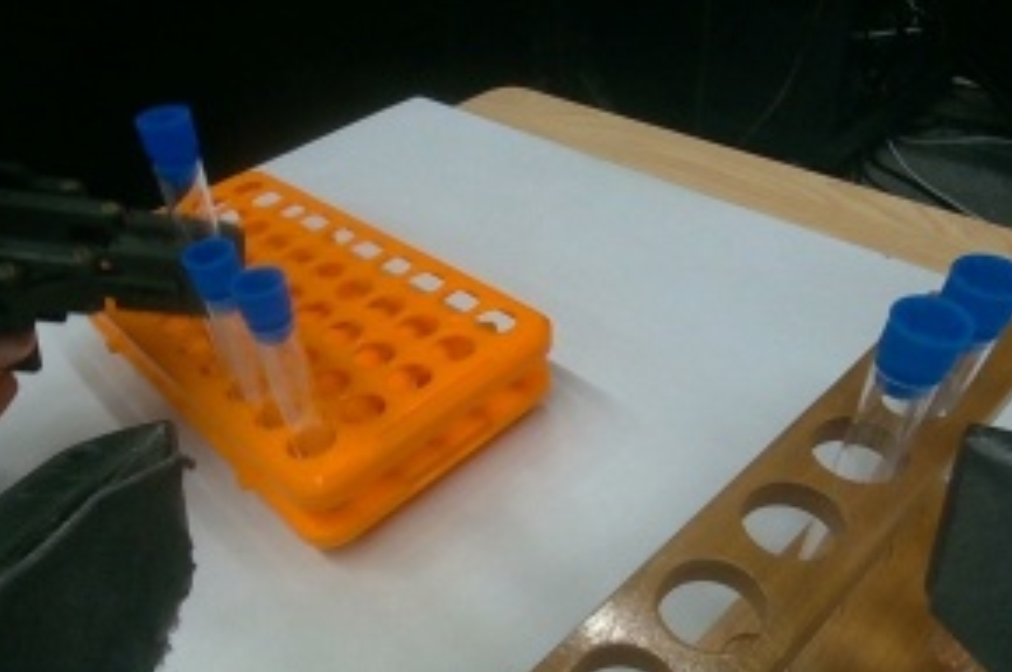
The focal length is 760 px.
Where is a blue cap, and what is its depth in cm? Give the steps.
Pixel: (989, 285)
Edges: (956, 261), (1011, 316)
Span in pixels = √((1011 − 956)² + (316 − 261)²) = 78 px
Physical span ≈ 1.7 cm
Distance from the camera = focal length × physical span ÷ span in pixels = 760 × 1.7 ÷ 78 = 16.6 cm
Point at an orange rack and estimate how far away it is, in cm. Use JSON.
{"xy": [425, 348], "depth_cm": 29.8}
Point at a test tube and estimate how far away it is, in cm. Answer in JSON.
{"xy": [260, 288], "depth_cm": 22.5}
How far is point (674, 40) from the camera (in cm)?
144.4
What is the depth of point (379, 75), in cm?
135.2
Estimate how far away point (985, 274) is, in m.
0.169
